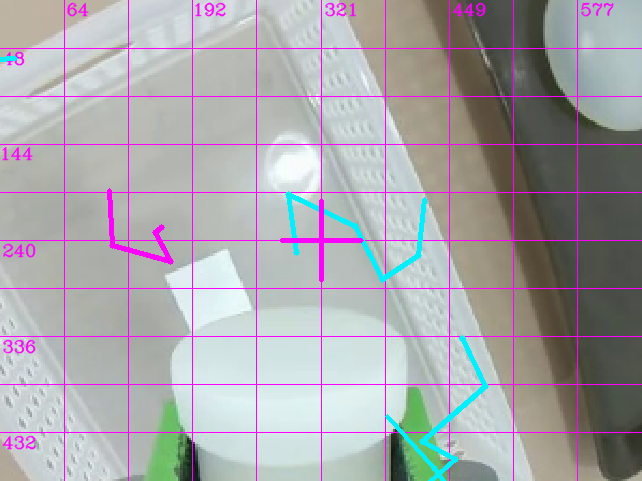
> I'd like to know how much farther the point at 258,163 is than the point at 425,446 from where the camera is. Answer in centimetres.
19.8 cm
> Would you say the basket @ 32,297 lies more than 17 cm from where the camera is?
Yes
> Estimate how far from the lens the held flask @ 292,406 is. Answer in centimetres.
12.2 cm
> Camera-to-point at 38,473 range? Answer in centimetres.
25.7 cm
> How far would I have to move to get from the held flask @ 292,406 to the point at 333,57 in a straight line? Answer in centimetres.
18.5 cm
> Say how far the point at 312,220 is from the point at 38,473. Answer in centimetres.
18.3 cm
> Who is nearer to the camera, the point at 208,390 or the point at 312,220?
The point at 208,390
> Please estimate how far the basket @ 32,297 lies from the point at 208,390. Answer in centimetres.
22.5 cm
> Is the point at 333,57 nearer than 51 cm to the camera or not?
Yes
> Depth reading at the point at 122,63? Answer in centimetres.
28.3 cm
